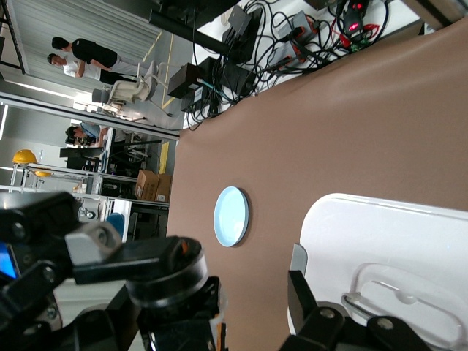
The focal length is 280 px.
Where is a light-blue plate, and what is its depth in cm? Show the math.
Position in the image: (231, 208)
Edges: (231, 186), (231, 246)
Size in the image = 246 − 186 = 60 px
Physical size ≈ 18.1 cm
Distance from the camera = focal length × physical size ÷ size in the image = 280 × 18.1 ÷ 60 = 84.5 cm
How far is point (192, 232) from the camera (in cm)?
112.6
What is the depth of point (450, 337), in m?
0.257
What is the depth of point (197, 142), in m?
1.215
